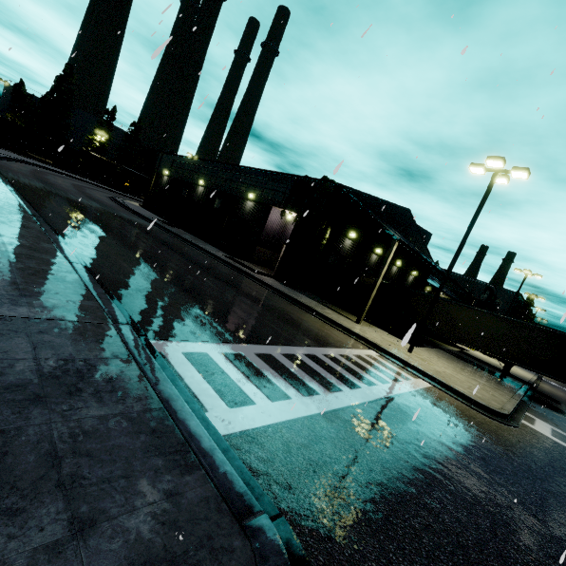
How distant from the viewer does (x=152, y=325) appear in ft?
22.9

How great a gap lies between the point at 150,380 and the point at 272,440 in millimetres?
2071

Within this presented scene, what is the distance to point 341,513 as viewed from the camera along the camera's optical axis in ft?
12.6

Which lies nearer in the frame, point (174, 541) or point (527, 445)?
point (174, 541)

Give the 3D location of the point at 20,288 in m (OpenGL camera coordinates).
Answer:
(-4.87, -0.11, -5.56)

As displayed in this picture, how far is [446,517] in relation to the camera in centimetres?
462

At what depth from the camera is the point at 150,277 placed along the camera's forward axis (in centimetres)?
1075

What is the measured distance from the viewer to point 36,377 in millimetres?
3602

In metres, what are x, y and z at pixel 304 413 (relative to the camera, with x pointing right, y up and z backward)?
(0.41, -2.56, -5.91)

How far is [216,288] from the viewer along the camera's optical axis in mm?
13420

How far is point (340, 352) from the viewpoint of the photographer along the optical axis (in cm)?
1133

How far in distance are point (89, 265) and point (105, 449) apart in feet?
25.9

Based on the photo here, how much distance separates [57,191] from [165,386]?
87.7ft

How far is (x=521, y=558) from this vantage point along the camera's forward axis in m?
4.40

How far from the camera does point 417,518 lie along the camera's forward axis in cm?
432

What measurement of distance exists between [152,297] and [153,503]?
683 centimetres

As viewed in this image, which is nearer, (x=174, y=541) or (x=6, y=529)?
(x=6, y=529)

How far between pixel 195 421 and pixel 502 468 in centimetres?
756

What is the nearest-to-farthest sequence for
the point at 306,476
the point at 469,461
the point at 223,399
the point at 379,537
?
the point at 379,537 → the point at 306,476 → the point at 223,399 → the point at 469,461

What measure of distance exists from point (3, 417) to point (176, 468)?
1752 mm

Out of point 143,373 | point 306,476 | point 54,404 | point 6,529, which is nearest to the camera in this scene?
point 6,529

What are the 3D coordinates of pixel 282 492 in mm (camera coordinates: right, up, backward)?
(-10, -2643, -3789)
